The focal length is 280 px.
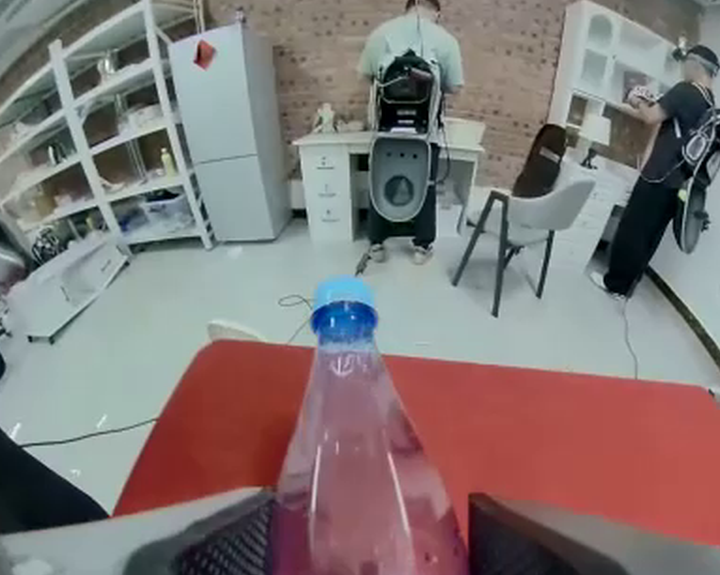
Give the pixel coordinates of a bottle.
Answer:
[369,446]

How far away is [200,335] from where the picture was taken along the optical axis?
1.447 m

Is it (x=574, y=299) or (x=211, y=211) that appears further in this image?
(x=211, y=211)

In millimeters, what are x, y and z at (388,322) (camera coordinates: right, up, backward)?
(147, -178, -1477)

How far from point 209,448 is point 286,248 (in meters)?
2.061

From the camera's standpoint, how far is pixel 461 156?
5.780 feet

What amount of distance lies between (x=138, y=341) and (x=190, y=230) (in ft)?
3.488

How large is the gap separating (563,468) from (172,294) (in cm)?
217.5

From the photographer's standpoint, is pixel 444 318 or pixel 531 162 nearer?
pixel 444 318

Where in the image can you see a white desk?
[335, 175]

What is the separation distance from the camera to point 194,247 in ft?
7.629

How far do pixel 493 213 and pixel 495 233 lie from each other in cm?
11.5

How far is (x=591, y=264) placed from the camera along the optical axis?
2051 mm

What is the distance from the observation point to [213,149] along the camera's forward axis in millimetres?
1849

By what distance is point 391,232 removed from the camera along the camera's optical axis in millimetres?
1960

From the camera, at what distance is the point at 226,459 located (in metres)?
0.192

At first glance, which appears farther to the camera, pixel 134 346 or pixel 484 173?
pixel 484 173

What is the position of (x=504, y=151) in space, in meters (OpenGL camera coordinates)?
(1.148, 1.155, -2.163)

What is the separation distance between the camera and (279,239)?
2.307 metres
